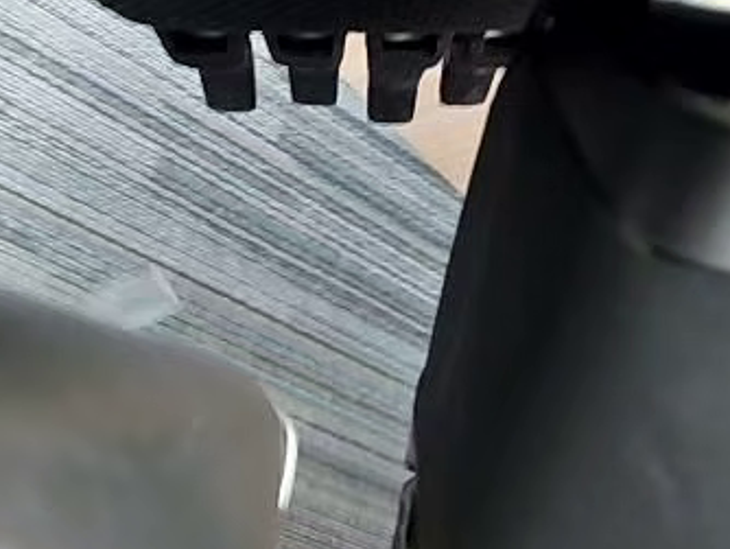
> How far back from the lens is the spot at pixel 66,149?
46.5cm
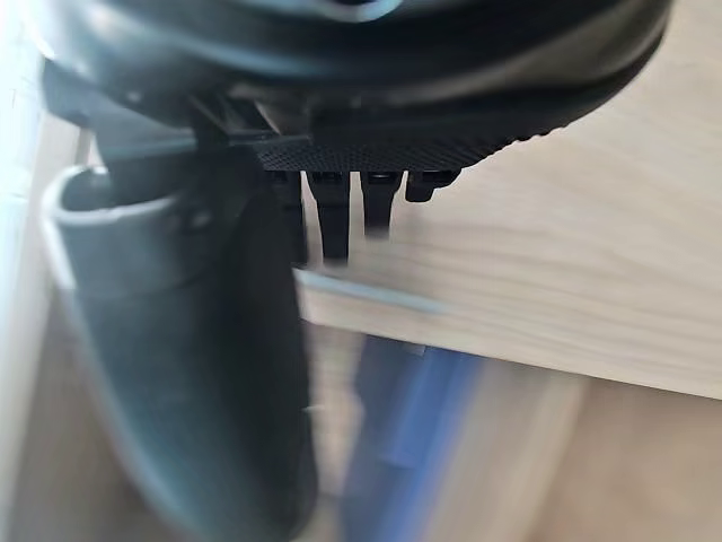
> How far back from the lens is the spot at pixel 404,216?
20.7cm
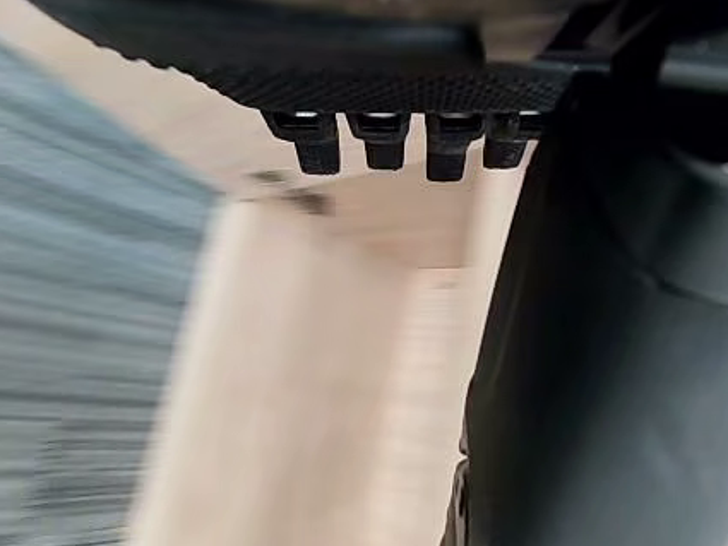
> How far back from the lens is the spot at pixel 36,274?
61.1cm
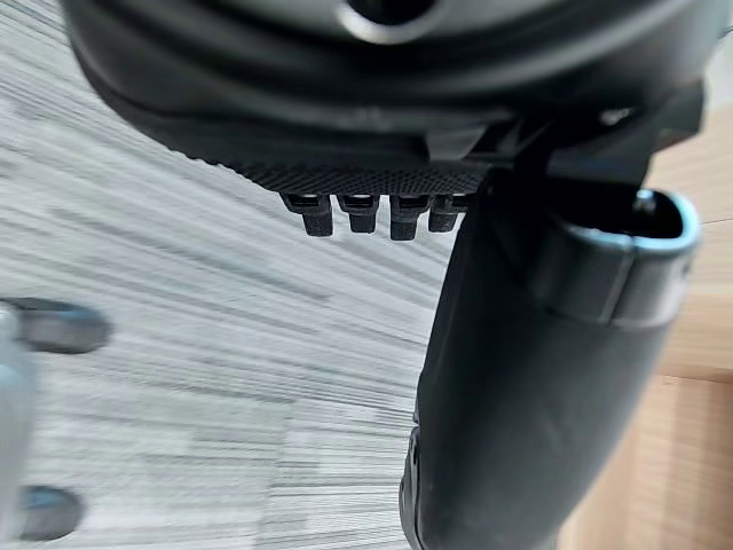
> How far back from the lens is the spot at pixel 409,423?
79.6cm
